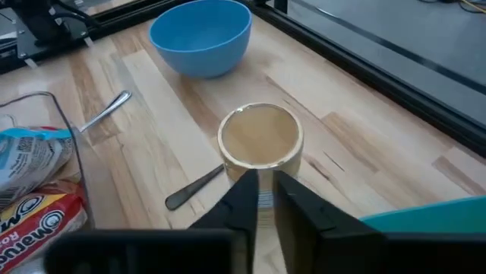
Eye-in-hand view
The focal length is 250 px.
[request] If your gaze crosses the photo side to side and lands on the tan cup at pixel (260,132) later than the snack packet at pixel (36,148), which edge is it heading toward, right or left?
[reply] Right.
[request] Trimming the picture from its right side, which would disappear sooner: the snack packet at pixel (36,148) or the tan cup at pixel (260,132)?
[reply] The tan cup.
